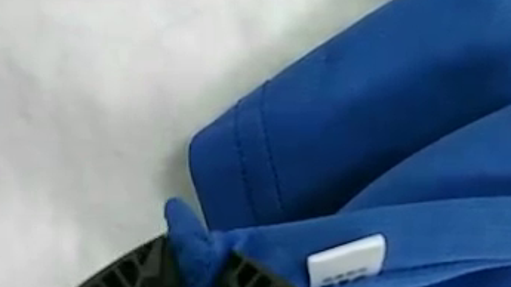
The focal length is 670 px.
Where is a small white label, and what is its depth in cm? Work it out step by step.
Position in the image: (344, 261)
Endpoints: (309, 272), (386, 251)
Span in the image = sqrt((386 - 309)^2 + (272 - 251)^2) = 80 px
Real span ≈ 1.7 cm
Depth = focal length * real span / span in the image = 670 * 1.7 / 80 = 14.2 cm
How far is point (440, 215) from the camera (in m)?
0.140
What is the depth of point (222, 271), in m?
0.131
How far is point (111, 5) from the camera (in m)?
0.172
